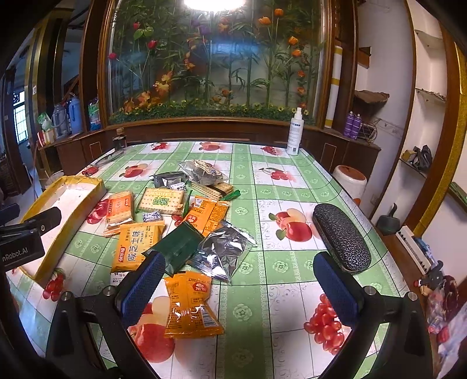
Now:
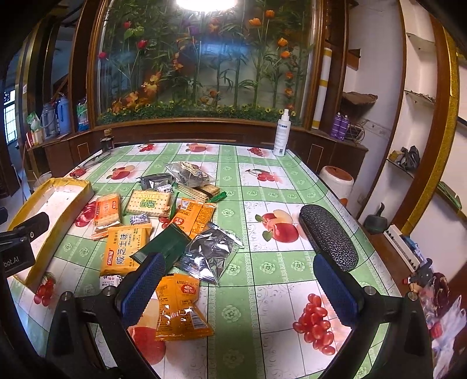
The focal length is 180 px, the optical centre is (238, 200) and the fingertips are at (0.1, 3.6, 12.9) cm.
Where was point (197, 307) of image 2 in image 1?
[208, 305]
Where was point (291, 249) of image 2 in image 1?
[304, 248]
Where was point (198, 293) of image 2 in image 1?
[210, 291]
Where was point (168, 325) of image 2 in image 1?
[178, 322]
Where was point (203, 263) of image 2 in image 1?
[216, 260]
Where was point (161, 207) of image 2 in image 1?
[174, 204]
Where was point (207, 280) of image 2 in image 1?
[219, 278]
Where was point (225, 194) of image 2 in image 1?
[238, 192]
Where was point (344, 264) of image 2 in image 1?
[357, 264]
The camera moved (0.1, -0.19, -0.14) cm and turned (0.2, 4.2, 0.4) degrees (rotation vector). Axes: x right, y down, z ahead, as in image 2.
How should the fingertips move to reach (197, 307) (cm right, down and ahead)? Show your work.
In image 1: (208, 305)
Lens distortion: too large to triangulate
Depth by eye ≈ 18.4 cm
Right of the camera ≈ -4.9 cm
Down from the camera ≈ 12.8 cm
Offset = (right, down, depth) - fingertips = (-4.9, 12.8, 18.4) - (0.1, 3.6, 12.9) = (-5.0, 9.2, 5.5) cm
Would closing now pinch that exact spot? no
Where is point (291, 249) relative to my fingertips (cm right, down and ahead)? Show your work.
In image 1: (304, 248)
Lens distortion: small
Without the rotation = (304, 248) rotated by (-0.2, -4.2, -0.4) degrees = (290, 247)
Parallax in y = 247 - 249 = -2 px, too small to triangulate
Depth by eye ≈ 27.9 cm
Right of the camera ≈ 8.7 cm
Down from the camera ≈ 7.9 cm
Offset = (right, down, depth) - fingertips = (8.7, 7.9, 27.9) - (0.1, 3.6, 12.9) = (8.6, 4.3, 15.0) cm
Would closing now pinch that exact spot? no
